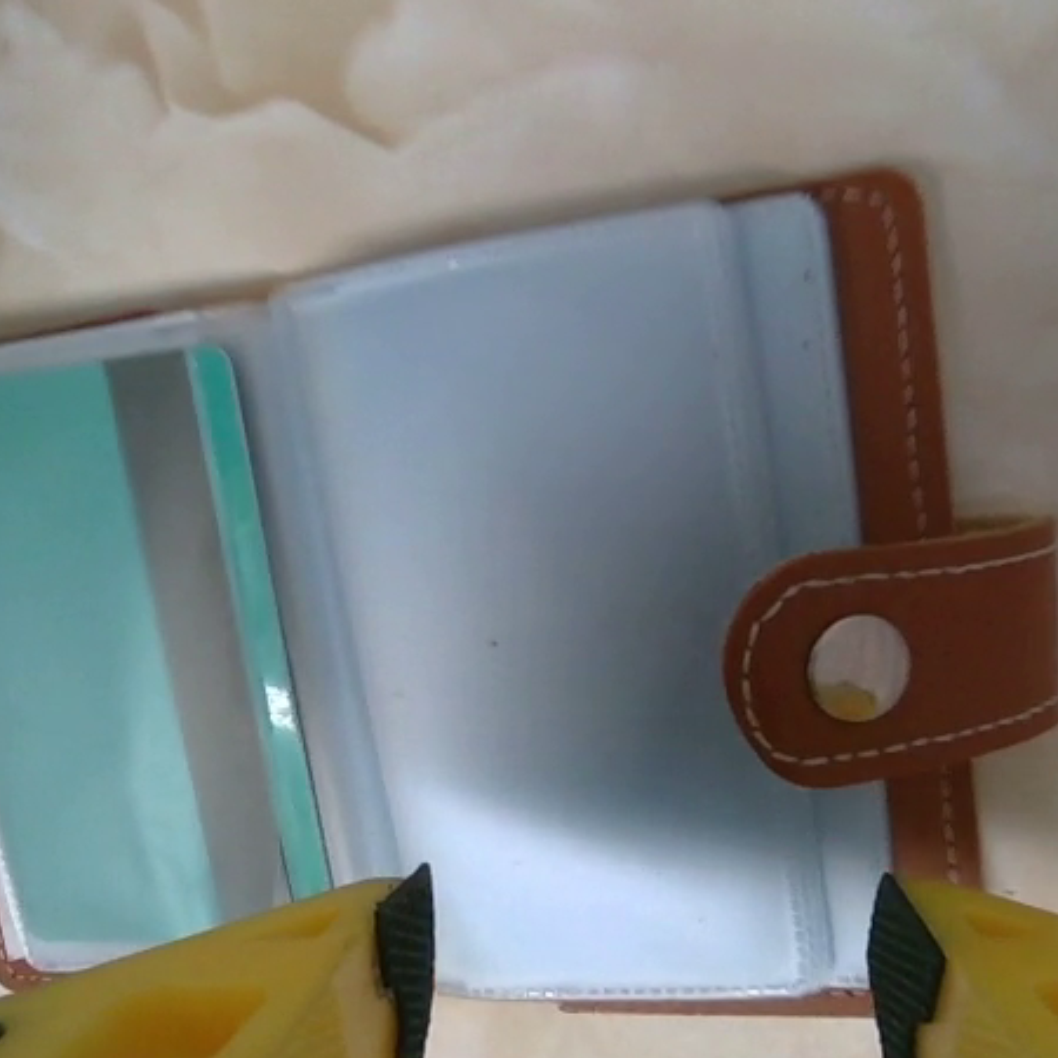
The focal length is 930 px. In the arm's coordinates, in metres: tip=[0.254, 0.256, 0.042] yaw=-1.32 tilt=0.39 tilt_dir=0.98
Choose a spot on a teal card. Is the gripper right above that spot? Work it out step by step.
Teal card: at (31, 633)
Going straight down, the gripper lands at: (699, 825)
Gap right in the picture ≈ -0.099 m
Gap up in the picture ≈ 0.020 m
Picture right, in the arm's axes = (cos(yaw), sin(yaw)) = (cos(-1.32), sin(-1.32)) = (0.248, -0.969)
Picture up, in the arm's axes = (-sin(yaw), cos(yaw)) = (0.969, 0.248)
Move = gap right * picture right + gap up * picture up = -0.099 * (0.248, -0.969) + 0.020 * (0.969, 0.248) = (-0.005, 0.101) m
New position = tip + move = (0.254, 0.256) + (-0.005, 0.101) = (0.249, 0.357) m
Distance to move = sqrt((-0.005)^2 + 0.101^2) = 0.101 m
Lined up (within 0.02 m)? 0.101 >= 0.02, so no
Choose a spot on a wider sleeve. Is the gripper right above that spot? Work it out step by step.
Wider sleeve: at (530, 567)
Going straight down, the gripper lands at: (699, 825)
Gap right in the picture ≈ -0.022 m
Gap up in the picture ≈ 0.032 m
Picture right, in the arm's axes = (cos(yaw), sin(yaw)) = (cos(-1.32), sin(-1.32)) = (0.248, -0.969)
Picture up, in the arm's axes = (-sin(yaw), cos(yaw)) = (0.969, 0.248)
Move = gap right * picture right + gap up * picture up = -0.022 * (0.248, -0.969) + 0.032 * (0.969, 0.248) = (0.026, 0.029) m
New position = tip + move = (0.254, 0.256) + (0.026, 0.029) = (0.280, 0.285) m
Distance to move = sqrt(0.026^2 + 0.029^2) = 0.039 m
Lined up (within 0.02 m)? 0.039 >= 0.02, so no
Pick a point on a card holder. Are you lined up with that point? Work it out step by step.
Card holder: at (868, 304)
Going straight down, the gripper lands at: (699, 825)
Gap right in the picture ≈ 0.018 m
Gap up in the picture ≈ 0.063 m
Picture right, in the arm's axes = (cos(yaw), sin(yaw)) = (cos(-1.32), sin(-1.32)) = (0.248, -0.969)
Picture up, in the arm's axes = (-sin(yaw), cos(yaw)) = (0.969, 0.248)
Move = gap right * picture right + gap up * picture up = 0.018 * (0.248, -0.969) + 0.063 * (0.969, 0.248) = (0.066, -0.002) m
New position = tip + move = (0.254, 0.256) + (0.066, -0.002) = (0.320, 0.254) m
Distance to move = sqrt(0.066^2 + (-0.002)^2) = 0.066 m
Lined up (within 0.02 m)? 0.066 >= 0.02, so no
